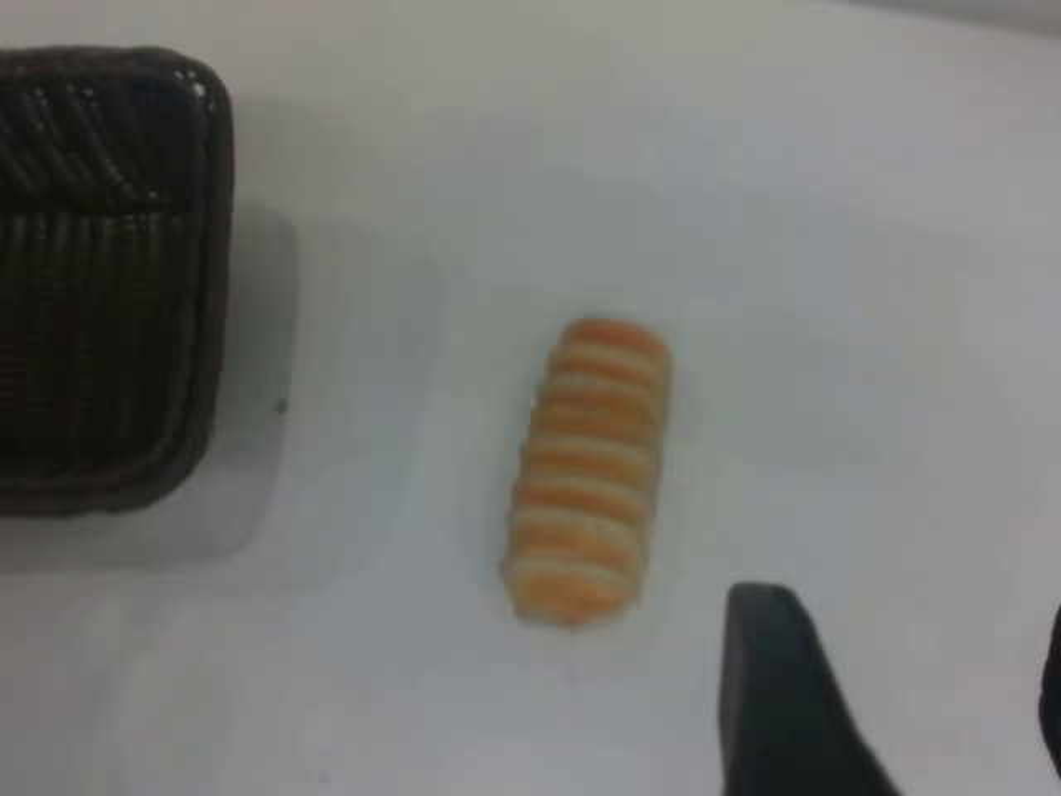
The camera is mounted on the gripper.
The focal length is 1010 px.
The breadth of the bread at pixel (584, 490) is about 6 centimeters.
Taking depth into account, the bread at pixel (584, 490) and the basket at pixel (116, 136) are 28 centimeters apart.
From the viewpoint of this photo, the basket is 48 centimeters away.
